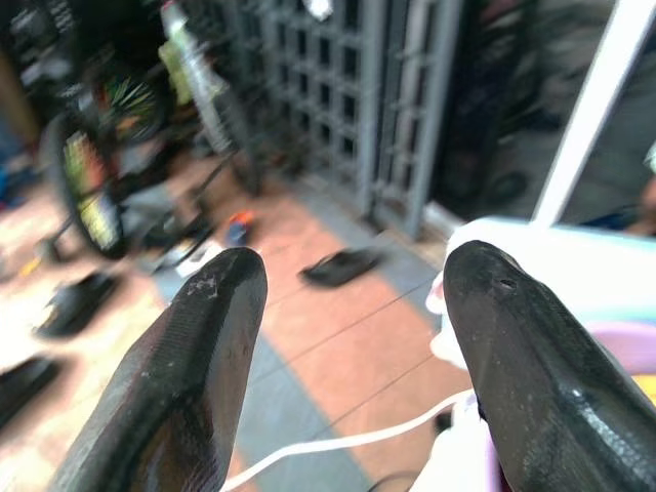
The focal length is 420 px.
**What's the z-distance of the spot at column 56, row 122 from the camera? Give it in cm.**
103.0 cm

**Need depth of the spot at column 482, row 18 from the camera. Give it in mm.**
879 mm

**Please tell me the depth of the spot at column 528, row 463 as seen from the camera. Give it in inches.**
2.6 in

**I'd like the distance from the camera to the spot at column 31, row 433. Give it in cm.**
85.8 cm

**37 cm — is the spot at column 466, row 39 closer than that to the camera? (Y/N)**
N

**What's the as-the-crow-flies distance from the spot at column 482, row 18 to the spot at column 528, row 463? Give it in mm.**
1006 mm

